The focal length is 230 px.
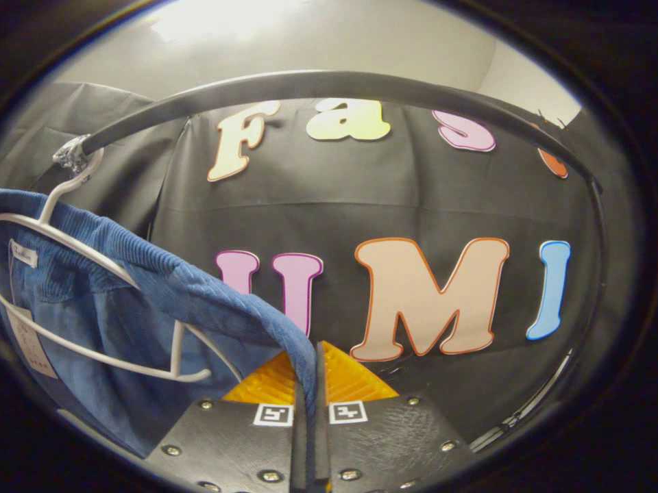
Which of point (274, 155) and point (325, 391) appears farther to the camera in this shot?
point (274, 155)

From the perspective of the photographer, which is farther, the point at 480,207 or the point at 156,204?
the point at 156,204

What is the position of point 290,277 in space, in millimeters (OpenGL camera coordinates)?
(-84, -78, -466)

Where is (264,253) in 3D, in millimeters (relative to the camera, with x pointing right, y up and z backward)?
(-150, -19, -491)

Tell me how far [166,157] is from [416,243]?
933mm

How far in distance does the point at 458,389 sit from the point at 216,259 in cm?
74.7

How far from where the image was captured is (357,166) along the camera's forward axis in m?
0.498

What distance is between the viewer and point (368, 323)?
1.349 feet

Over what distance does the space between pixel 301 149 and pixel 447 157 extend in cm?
40.1

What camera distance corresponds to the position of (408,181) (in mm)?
461

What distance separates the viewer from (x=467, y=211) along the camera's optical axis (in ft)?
1.385

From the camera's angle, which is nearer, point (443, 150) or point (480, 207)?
point (480, 207)

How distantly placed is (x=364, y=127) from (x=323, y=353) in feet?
2.071

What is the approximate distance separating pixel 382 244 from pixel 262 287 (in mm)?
293

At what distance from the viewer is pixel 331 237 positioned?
1.502 feet

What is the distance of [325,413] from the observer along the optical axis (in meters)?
0.058

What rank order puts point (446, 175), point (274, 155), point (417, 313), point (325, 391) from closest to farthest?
point (325, 391), point (417, 313), point (446, 175), point (274, 155)

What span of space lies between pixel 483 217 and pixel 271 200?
51.8 cm

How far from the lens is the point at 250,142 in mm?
588

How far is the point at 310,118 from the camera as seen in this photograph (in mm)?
577

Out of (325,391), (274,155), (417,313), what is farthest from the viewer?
(274,155)

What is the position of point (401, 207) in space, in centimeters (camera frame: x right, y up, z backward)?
(15.7, 9.6, -44.5)

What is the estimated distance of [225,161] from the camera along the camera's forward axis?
0.591m
